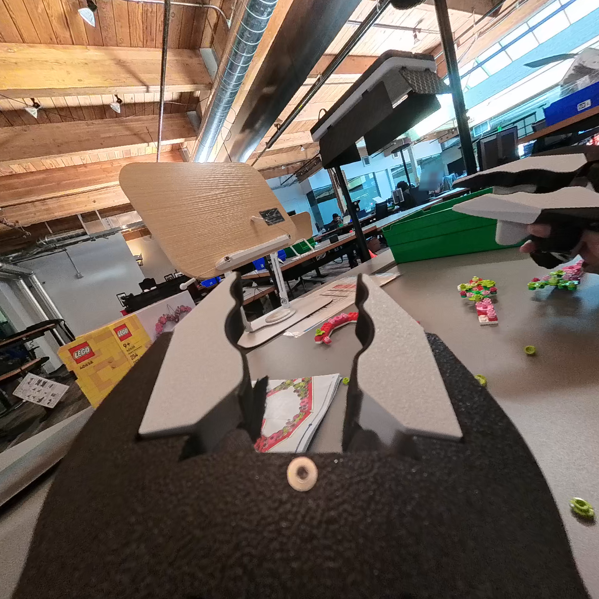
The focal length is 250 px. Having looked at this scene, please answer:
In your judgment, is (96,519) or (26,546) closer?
(96,519)

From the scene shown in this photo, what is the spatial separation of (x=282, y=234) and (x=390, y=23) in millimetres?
5535

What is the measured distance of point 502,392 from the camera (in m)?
0.188

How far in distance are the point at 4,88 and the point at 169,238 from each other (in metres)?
3.530

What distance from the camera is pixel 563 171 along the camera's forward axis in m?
0.223

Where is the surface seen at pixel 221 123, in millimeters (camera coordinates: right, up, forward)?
(-1041, 2359, 3361)

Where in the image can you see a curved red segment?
(335,325)

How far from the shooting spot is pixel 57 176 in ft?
13.959

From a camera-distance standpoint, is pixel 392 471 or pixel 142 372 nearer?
pixel 392 471

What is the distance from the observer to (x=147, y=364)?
0.078 metres

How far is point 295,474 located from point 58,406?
191.21 inches

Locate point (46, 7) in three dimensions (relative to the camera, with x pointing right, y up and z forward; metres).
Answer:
(-2.140, 2.461, 2.121)

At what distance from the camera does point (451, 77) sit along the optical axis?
1.312 m

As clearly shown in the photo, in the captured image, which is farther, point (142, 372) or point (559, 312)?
point (559, 312)

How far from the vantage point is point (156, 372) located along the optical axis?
0.075 m

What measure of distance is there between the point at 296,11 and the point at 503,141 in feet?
7.236

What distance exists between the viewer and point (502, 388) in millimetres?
192

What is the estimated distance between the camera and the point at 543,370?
0.635 ft

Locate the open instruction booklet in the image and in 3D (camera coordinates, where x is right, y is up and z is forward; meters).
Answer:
[291,411], at (-0.008, -0.112, 0.250)

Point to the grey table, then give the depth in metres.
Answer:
(535, 405), 0.170 metres
